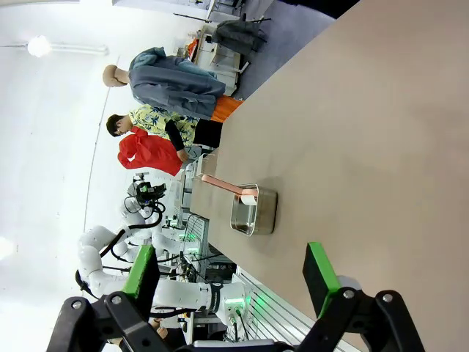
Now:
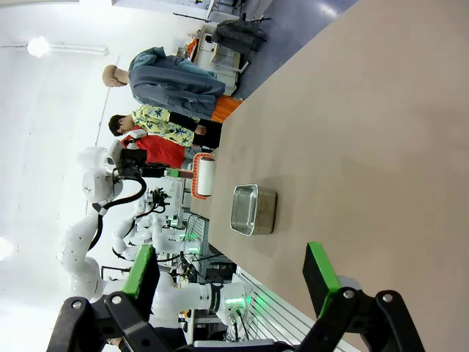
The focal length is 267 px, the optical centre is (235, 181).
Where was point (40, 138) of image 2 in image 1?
[40, 138]
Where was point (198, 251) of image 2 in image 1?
[197, 251]
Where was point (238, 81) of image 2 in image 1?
[238, 82]
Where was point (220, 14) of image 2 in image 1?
[221, 14]
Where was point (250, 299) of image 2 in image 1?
[250, 299]
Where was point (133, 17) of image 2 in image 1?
[134, 17]
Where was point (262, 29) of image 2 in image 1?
[262, 30]
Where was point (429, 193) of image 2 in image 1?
[429, 194]
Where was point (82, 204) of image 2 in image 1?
[82, 203]
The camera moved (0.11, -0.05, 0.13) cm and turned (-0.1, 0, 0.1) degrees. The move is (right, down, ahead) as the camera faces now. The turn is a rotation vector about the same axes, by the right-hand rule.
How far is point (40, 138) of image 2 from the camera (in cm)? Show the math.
Match in image 1: (40, 138)
Lens distortion: too large to triangulate
Estimated depth ≈ 368.4 cm
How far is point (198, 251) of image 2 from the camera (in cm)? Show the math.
Match in image 1: (197, 251)
Lens distortion: small
Corrected for the turn = (197, 251) rotated by (0.1, 0, -0.1) degrees = (197, 251)
Parallax in x = 197 - 198 = -1 px, too small to triangulate
Estimated depth ≈ 206.7 cm
